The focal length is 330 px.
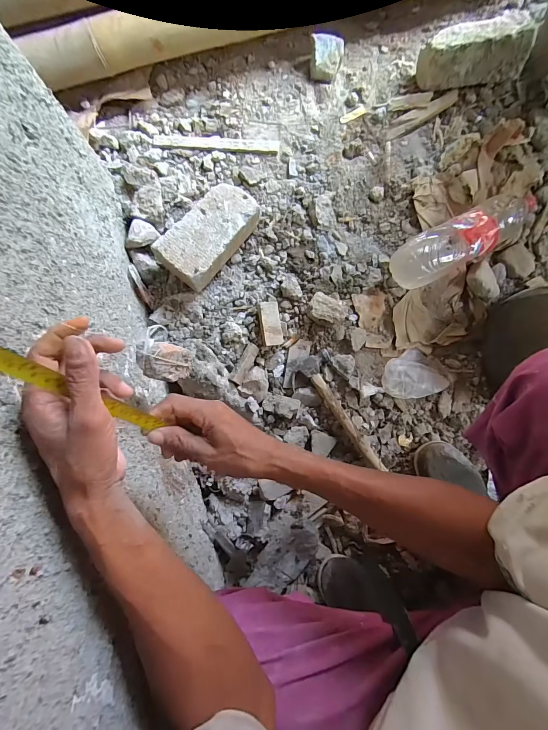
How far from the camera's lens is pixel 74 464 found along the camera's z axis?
24.7 centimetres

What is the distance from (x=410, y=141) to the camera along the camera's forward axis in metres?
0.741

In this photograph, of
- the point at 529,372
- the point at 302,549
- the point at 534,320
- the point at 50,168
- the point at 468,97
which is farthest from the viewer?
the point at 468,97

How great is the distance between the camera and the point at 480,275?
69.1cm

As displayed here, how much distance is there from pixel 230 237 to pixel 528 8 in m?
0.870

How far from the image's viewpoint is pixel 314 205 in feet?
2.272

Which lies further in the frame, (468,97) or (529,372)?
(468,97)

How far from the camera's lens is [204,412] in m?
0.332

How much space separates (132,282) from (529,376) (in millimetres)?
638

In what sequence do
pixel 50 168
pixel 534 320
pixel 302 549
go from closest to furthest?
1. pixel 50 168
2. pixel 534 320
3. pixel 302 549

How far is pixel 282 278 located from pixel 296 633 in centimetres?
57.2

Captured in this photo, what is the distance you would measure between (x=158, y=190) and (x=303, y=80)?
0.433 meters

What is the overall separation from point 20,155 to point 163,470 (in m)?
0.464

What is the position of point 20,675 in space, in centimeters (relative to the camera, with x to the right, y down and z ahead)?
(-16.3, 19.9, 21.4)

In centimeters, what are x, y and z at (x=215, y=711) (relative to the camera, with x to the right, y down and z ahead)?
(-4.7, 28.0, 27.0)

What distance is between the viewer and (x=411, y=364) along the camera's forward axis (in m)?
0.662

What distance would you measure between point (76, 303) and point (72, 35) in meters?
0.637

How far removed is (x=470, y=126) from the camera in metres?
0.733

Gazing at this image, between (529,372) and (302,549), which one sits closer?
(529,372)

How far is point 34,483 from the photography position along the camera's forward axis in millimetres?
272

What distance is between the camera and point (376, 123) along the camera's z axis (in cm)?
73.5

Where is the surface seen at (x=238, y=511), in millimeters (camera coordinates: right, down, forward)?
(-73, 301, 688)

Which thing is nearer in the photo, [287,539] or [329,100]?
[287,539]
